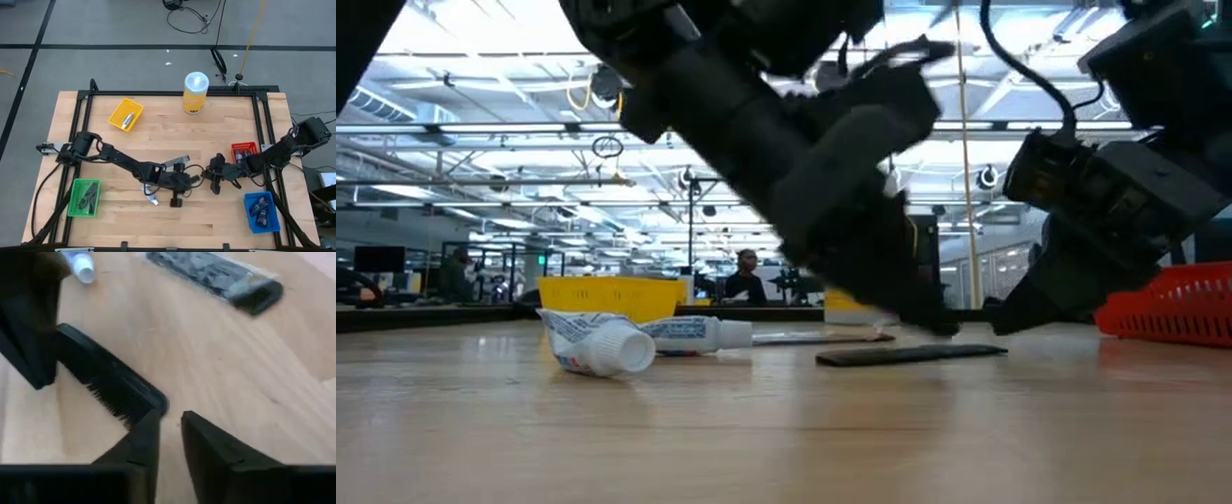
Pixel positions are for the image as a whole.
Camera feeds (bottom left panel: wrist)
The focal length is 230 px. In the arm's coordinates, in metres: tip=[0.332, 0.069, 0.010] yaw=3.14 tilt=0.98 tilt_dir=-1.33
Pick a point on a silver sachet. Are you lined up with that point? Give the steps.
Silver sachet: pixel (213, 274)
Going straight down, the gripper lands at: (176, 428)
Offset right in the picture ≈ 0.038 m
Offset up in the picture ≈ 0.116 m
Picture right, in the arm's axes = (cos(yaw), sin(yaw)) = (cos(3.14), sin(3.14)) = (-1.000, 0.002)
Picture up, in the arm's axes = (-sin(yaw), cos(yaw)) = (-0.002, -1.000)
Move = offset right × picture right + offset up × picture up = 0.038 × (-1.000, 0.002) + 0.116 × (-0.002, -1.000) = (-0.038, -0.116) m
Goal = tip + move = (0.332, 0.069) + (-0.038, -0.116) = (0.294, -0.047) m
Length of the move = √((-0.038)² + (-0.116)²) = 0.122 m
Lined up (within 0.02 m)? 0.122 ≥ 0.02, so no
